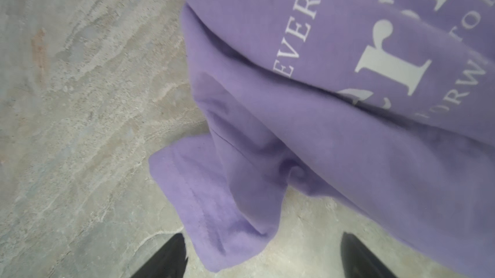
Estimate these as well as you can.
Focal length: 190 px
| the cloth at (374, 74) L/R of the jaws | right |
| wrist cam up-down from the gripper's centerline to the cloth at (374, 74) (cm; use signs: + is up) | 6.8 |
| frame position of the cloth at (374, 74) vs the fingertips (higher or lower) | higher |
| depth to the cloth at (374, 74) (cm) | 9.8 |
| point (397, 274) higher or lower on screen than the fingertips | lower |
